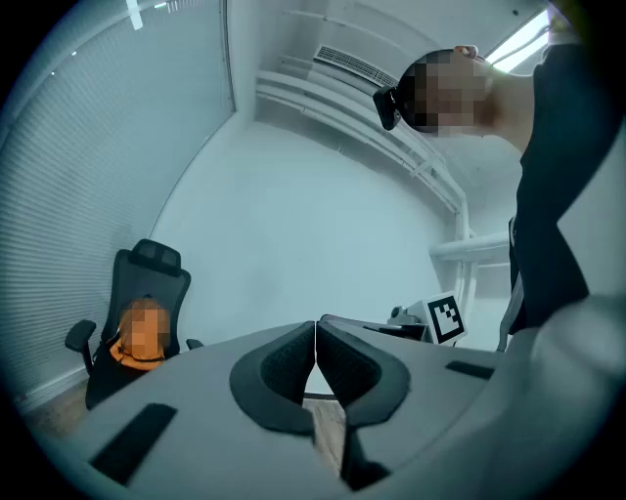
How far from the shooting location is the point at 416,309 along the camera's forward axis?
0.546ft

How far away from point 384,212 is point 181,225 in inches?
81.60

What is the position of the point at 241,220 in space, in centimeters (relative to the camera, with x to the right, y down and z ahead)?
(-62.9, -24.6, 117.8)

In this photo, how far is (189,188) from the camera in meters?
0.984

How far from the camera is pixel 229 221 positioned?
114.9 cm

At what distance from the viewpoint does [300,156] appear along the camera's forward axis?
4.756ft

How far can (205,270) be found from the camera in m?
1.031

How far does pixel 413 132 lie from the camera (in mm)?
1158

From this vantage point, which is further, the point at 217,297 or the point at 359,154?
the point at 359,154

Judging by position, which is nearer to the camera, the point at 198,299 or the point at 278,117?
the point at 198,299

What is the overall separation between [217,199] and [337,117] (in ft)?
4.809

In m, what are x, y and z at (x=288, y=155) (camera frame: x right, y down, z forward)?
(-0.282, -1.001, 1.415)

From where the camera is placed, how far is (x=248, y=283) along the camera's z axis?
110.7 cm

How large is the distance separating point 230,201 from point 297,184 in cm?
65.6

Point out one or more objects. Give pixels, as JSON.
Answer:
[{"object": "bag", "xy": [125, 354]}]

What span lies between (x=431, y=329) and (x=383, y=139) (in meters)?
1.870

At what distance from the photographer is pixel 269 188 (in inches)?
50.97
